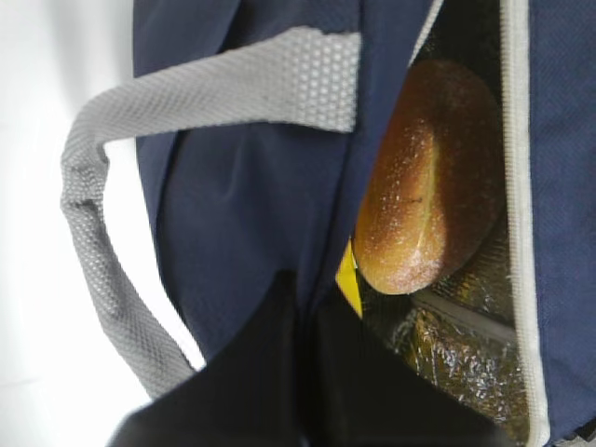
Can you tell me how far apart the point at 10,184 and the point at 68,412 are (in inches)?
6.53

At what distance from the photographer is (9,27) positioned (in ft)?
0.949

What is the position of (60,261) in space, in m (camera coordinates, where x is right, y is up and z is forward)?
(-0.163, -0.036, 0.316)

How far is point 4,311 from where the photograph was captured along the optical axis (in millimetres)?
314

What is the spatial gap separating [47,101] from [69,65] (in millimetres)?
27

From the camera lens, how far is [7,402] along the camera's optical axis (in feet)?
1.060

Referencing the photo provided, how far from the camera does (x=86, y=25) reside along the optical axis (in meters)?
0.297

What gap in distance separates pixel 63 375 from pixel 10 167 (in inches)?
5.88

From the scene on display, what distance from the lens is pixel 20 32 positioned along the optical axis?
29.0 cm

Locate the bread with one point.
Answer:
[430,176]

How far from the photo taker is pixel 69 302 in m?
0.321

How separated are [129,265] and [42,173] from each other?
0.083 m

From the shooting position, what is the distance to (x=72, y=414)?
333 millimetres

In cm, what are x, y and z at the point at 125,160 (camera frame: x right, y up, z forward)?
(-11.8, 3.3, 31.5)

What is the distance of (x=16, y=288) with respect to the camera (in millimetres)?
313
